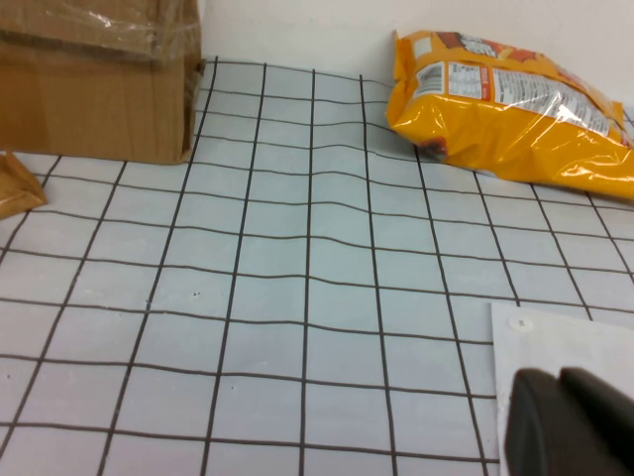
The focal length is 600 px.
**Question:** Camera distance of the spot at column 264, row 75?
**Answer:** 0.588 metres.

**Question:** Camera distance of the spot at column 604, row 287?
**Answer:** 0.445 metres.

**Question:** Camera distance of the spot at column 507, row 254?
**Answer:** 0.455 metres.

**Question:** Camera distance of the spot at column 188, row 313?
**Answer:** 0.372 metres.

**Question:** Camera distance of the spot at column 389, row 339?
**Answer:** 0.380 metres.

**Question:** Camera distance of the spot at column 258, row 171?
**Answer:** 0.484 metres.

